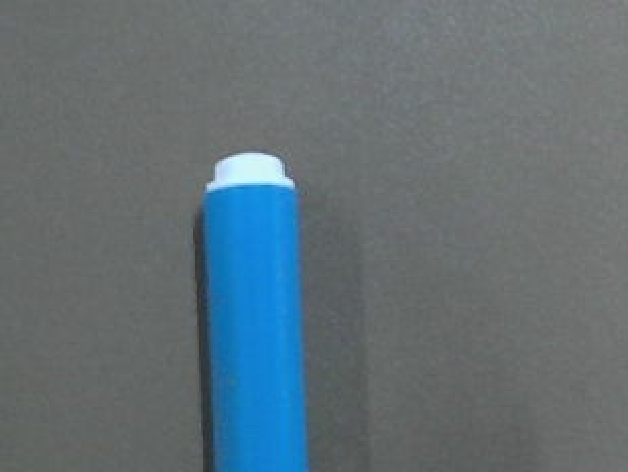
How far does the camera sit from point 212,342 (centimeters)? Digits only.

14.3

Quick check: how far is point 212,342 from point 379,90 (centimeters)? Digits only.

5.4

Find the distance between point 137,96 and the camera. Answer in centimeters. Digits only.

16.2

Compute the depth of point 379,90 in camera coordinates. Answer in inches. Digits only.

6.5

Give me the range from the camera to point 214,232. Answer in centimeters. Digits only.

14.3

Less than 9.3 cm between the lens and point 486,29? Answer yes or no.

no

